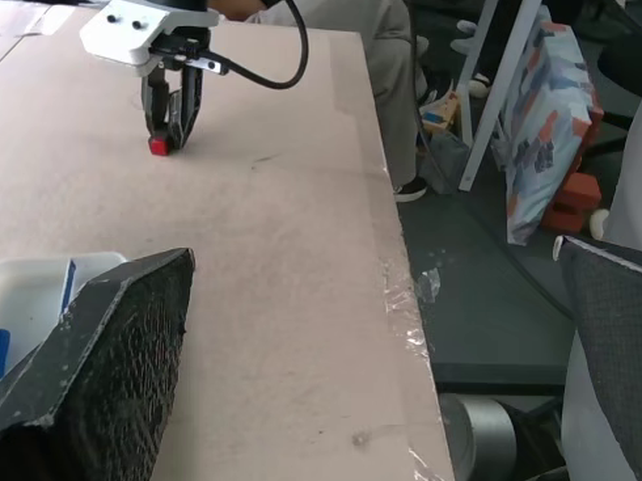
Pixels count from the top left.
Verify: pixel (134, 379) has smaller depth from the camera than pixel (202, 104).
Yes
Work out how far pixel (118, 292) is from the camera's viewpoint. No need to be exact. Say it as you would aloud.
Seven centimetres
Compute the norm of the vector from pixel (202, 104) to pixel (11, 345). No need to be exact. Say it as you would aloud.
Twenty-eight centimetres
Which has the larger distance to the camera, pixel (101, 98) or pixel (286, 205)?
Pixel (101, 98)
